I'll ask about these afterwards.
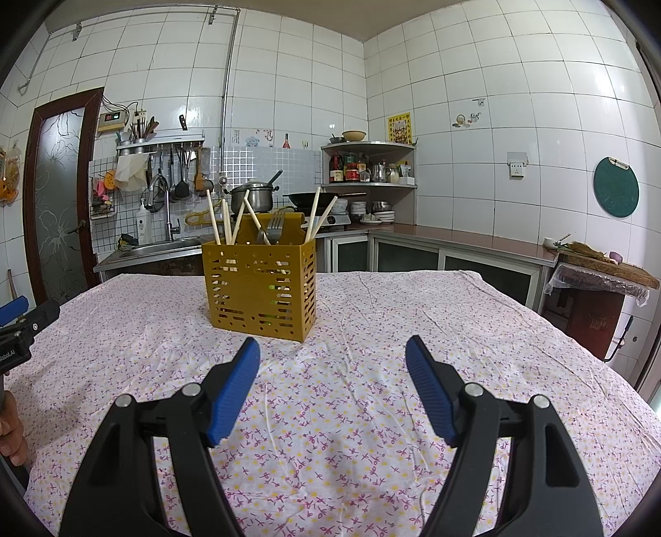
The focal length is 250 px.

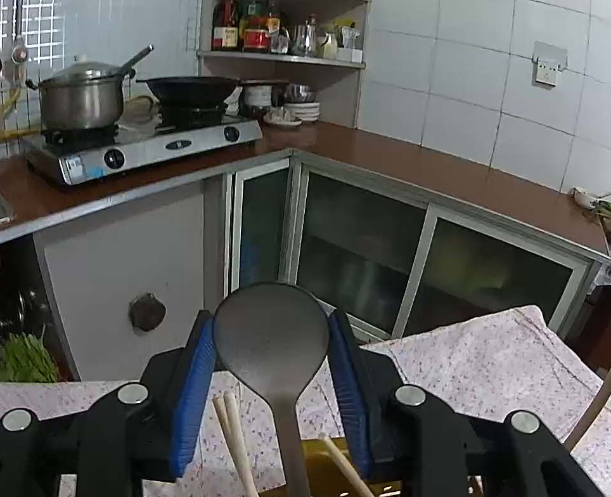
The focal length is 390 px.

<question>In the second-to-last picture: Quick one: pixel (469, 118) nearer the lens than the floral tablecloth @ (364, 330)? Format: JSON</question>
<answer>{"answer": false}</answer>
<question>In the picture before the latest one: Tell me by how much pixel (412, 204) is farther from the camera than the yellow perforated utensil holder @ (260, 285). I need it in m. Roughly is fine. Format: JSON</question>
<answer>{"answer_m": 1.6}</answer>
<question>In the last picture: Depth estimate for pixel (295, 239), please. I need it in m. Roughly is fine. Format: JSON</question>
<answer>{"answer_m": 1.5}</answer>
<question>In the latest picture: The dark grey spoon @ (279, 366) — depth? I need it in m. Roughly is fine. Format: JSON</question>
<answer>{"answer_m": 0.1}</answer>
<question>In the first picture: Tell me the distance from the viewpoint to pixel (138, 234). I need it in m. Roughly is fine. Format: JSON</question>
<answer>{"answer_m": 1.2}</answer>
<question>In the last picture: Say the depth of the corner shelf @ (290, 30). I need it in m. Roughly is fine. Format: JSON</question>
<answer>{"answer_m": 1.6}</answer>
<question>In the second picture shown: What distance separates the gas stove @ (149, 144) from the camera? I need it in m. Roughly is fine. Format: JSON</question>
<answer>{"answer_m": 1.0}</answer>
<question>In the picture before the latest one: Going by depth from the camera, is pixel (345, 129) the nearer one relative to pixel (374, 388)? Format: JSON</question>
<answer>{"answer": false}</answer>
